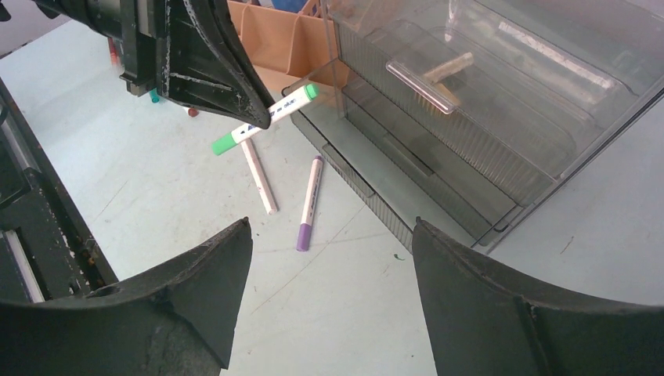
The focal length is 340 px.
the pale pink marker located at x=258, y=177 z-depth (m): 0.42
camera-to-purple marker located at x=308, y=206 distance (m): 0.40
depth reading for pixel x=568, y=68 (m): 0.34
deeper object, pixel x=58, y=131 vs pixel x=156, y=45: pixel x=58, y=131
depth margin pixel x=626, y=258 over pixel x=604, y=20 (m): 0.05
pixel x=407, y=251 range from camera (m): 0.37
